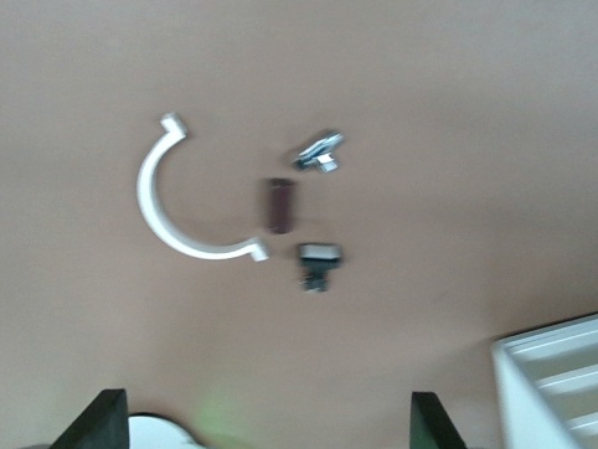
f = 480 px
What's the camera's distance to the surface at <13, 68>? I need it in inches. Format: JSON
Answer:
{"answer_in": 20.1}
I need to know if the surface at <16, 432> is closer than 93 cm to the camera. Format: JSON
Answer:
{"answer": true}
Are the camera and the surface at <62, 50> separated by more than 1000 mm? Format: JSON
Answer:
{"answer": false}
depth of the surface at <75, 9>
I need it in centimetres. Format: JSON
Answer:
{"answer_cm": 49.1}
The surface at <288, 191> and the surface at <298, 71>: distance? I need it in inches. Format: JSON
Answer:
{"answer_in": 5.2}
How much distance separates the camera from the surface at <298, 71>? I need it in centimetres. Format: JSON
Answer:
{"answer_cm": 52.3}
